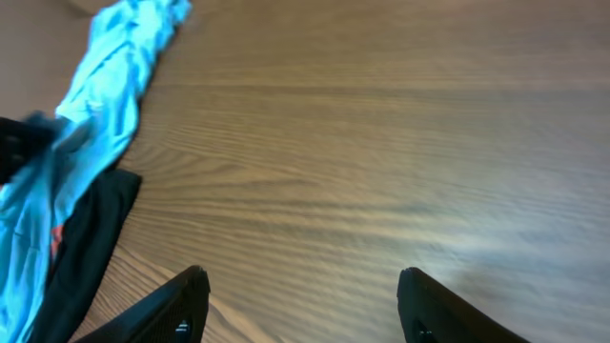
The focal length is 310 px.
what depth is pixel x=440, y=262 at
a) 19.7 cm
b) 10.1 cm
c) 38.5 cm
a
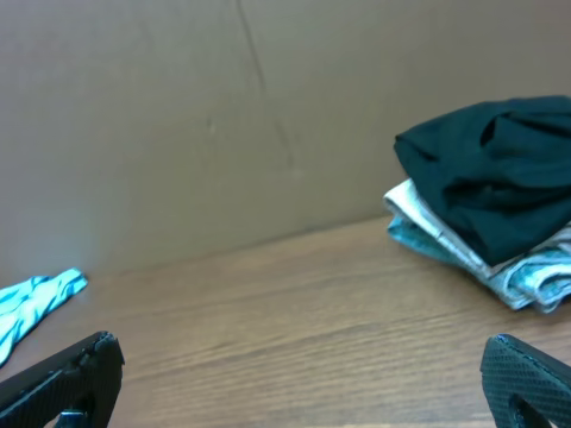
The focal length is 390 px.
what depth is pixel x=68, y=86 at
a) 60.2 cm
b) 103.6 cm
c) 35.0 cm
a
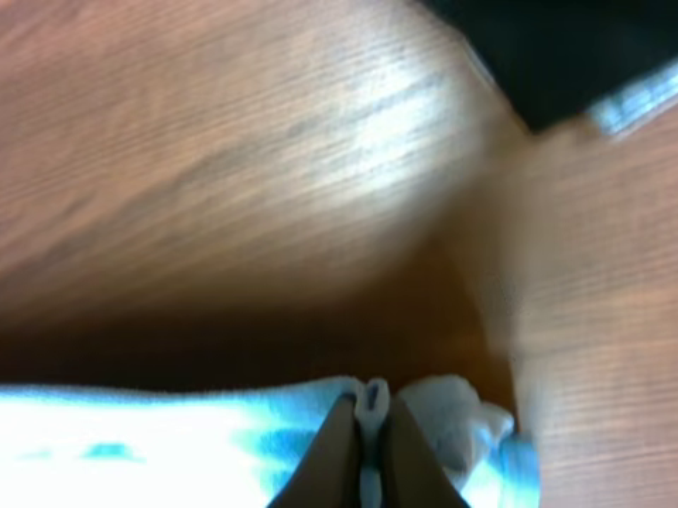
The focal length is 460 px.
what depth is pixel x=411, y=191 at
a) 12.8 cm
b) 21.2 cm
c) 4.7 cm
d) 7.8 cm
b
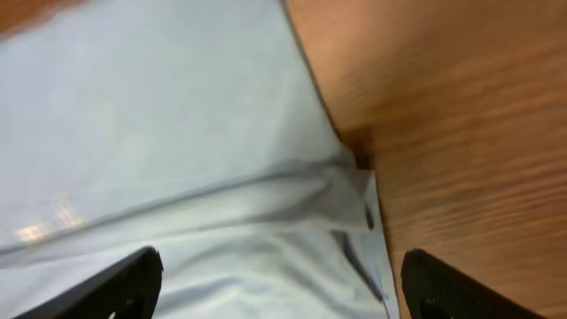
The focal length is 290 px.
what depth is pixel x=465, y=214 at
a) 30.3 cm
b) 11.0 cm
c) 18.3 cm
c
